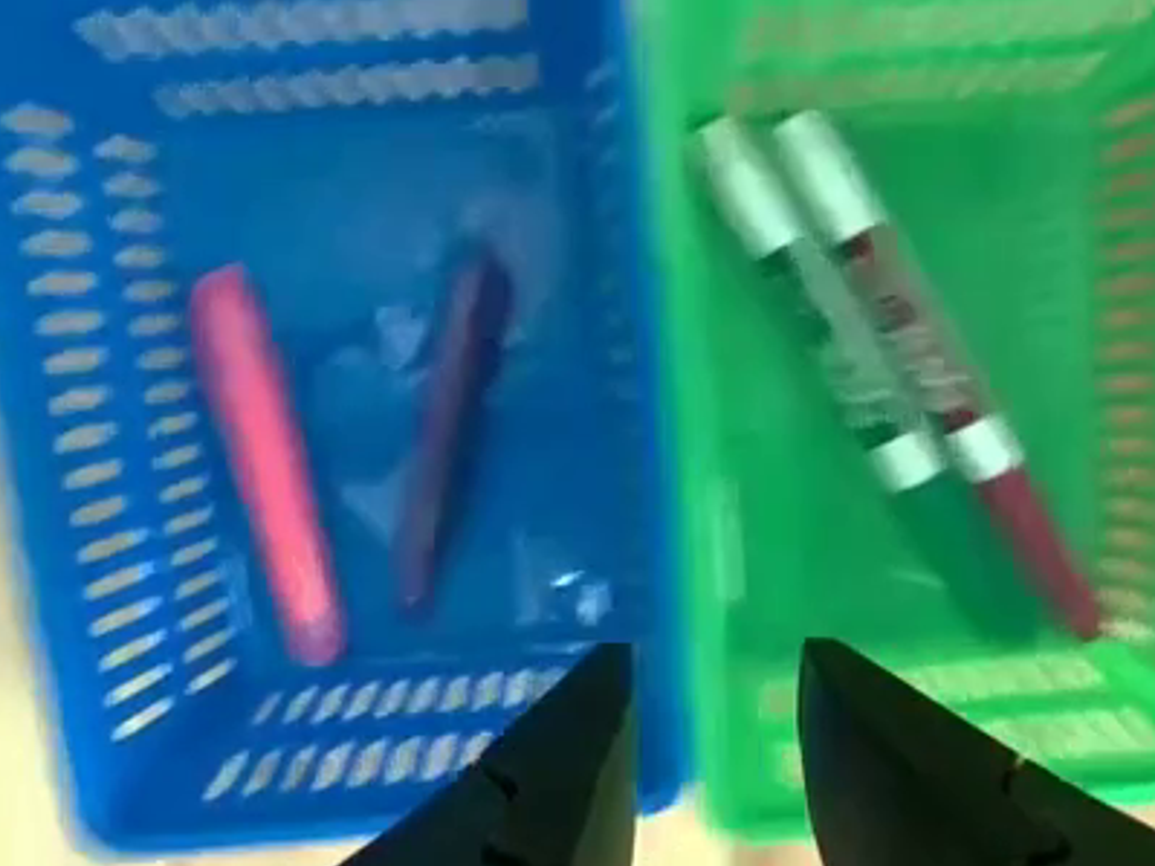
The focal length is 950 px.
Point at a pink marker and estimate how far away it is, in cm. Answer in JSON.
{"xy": [261, 456], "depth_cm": 20.5}
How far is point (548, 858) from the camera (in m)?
0.06
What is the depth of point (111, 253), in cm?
18.4
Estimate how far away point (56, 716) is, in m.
0.16
